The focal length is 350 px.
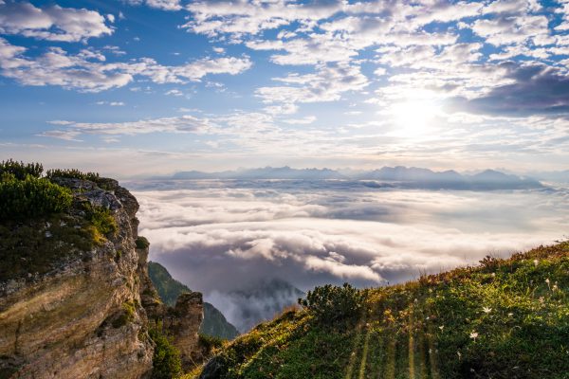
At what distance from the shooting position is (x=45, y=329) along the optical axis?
14898mm

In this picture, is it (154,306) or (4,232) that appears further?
(154,306)

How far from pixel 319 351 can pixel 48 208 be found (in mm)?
15264

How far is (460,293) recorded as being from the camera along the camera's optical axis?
41.1 feet

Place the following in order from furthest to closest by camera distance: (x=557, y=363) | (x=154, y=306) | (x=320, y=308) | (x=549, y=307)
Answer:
(x=154, y=306) > (x=320, y=308) > (x=549, y=307) > (x=557, y=363)

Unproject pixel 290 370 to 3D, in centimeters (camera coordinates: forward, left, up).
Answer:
(1100, -20, -578)

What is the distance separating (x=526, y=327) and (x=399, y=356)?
3.52 meters

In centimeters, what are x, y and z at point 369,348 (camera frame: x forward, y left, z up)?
(1097, -270, -504)

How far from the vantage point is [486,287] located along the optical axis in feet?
41.7

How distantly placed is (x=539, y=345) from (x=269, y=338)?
9.39m

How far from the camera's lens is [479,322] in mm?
10344

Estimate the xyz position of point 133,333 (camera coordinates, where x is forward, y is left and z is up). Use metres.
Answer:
(18.81, 8.24, -7.88)

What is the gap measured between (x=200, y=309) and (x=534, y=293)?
28.5 metres

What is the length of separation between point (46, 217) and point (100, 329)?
247 inches

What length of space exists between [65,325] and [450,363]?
621 inches

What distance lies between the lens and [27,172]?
73.0ft

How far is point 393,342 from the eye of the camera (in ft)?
35.9

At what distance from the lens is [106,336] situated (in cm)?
1745

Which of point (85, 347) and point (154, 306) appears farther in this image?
point (154, 306)

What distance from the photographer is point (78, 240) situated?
56.3 feet

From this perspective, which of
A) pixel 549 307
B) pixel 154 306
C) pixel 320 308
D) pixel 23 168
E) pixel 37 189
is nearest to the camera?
pixel 549 307

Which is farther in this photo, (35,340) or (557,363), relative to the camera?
(35,340)

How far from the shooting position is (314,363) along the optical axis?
435 inches
